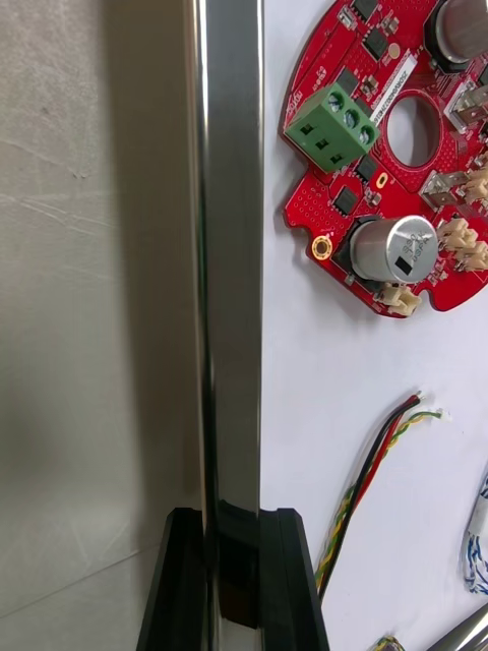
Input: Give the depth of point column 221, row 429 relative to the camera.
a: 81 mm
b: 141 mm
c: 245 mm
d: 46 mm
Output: a
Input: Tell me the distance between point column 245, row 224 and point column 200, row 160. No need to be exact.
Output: 13 mm
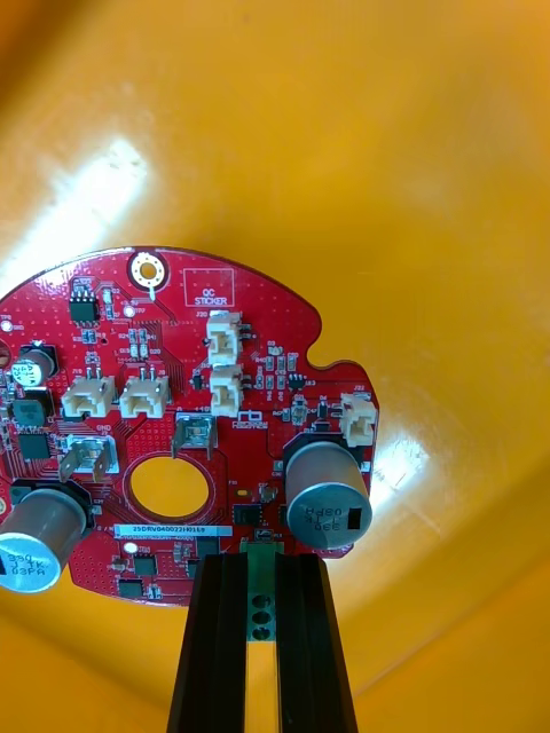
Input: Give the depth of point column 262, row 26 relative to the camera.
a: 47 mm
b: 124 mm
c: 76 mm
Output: b
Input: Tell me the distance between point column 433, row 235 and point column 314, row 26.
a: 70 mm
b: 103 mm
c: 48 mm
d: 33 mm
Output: a
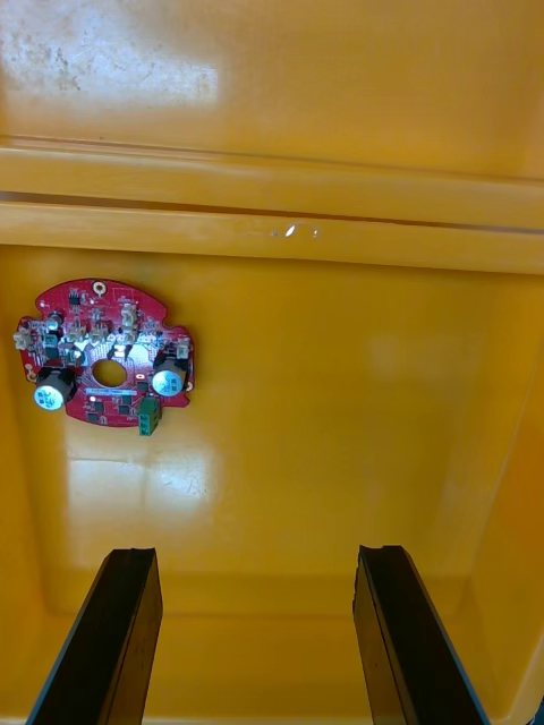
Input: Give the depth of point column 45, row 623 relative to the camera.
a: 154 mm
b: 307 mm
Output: b
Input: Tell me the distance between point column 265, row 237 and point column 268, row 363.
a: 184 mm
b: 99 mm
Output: b
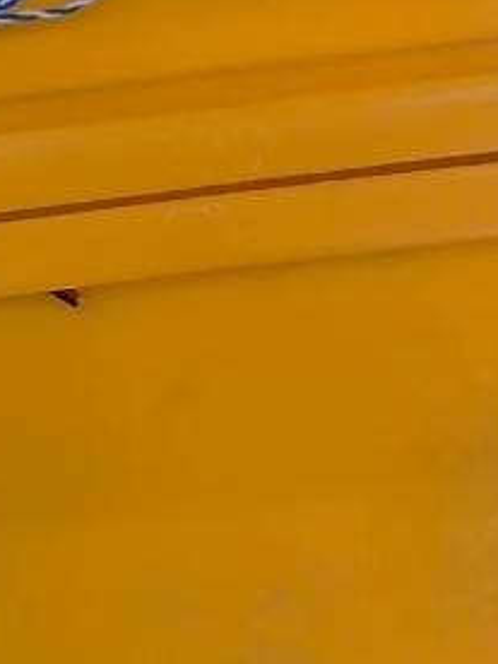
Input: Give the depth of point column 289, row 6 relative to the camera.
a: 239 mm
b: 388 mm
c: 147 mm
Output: a
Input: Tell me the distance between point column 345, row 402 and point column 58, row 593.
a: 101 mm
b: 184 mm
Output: a
